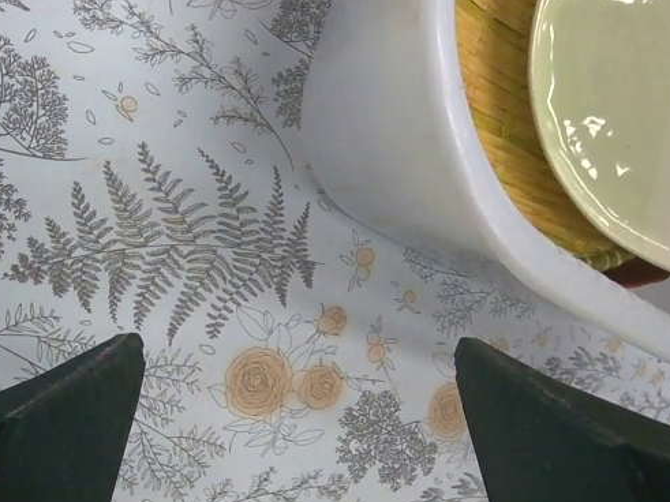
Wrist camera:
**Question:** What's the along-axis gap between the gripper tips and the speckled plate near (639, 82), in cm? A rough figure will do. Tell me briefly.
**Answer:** About 15 centimeters.

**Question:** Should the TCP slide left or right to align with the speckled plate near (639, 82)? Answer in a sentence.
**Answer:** I'm going with right.

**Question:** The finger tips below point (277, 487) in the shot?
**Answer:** No.

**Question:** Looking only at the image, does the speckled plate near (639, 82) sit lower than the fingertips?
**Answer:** No.

